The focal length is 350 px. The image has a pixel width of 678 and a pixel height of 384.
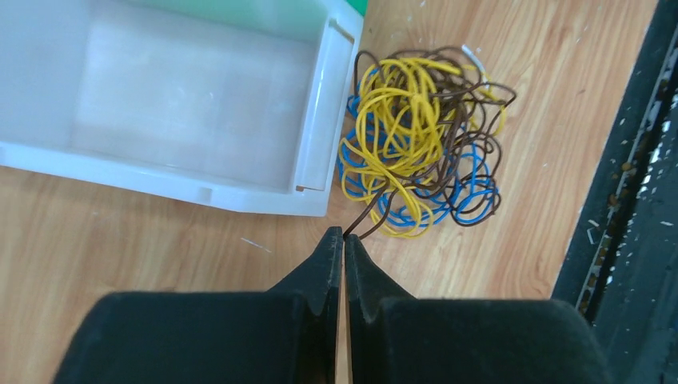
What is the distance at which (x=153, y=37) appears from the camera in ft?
0.729

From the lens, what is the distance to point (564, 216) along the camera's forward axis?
24.8cm

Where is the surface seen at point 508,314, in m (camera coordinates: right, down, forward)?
(0.016, 0.012, 0.034)

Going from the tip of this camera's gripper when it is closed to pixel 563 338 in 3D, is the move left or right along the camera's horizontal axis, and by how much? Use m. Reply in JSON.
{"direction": "right", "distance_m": 0.021}

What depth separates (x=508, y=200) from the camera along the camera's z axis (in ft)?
0.803

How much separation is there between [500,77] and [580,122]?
6.7 cm

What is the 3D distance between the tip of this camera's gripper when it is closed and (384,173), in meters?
0.068

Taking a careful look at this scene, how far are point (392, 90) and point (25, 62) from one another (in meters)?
0.196

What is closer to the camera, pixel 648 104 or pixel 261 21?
pixel 261 21

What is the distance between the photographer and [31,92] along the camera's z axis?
187mm

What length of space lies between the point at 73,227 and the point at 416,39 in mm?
262

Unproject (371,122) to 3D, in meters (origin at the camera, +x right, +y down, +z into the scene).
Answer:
(0.016, -0.045, 0.215)

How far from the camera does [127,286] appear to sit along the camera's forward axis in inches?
8.98

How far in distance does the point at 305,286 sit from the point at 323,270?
0.013m

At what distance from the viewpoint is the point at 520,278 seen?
24.7cm

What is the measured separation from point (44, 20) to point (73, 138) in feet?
0.223

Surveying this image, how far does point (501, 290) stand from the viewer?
247 millimetres

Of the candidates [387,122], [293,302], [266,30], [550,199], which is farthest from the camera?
[550,199]

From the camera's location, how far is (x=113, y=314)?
0.109ft

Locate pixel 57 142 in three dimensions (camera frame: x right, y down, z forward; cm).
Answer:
(-17.8, -3.3, 21.2)

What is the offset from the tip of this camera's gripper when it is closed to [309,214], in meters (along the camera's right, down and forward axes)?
(-0.019, -0.008, 0.044)

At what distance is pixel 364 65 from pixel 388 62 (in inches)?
1.56

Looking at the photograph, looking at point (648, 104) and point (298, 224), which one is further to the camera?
point (648, 104)

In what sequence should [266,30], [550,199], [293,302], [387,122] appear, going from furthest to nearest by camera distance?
[550,199]
[266,30]
[387,122]
[293,302]

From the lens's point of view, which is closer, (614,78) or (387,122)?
(387,122)

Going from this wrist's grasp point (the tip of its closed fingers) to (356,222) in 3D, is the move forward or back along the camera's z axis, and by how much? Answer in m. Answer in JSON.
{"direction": "forward", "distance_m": 0.088}

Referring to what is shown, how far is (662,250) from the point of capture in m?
0.254
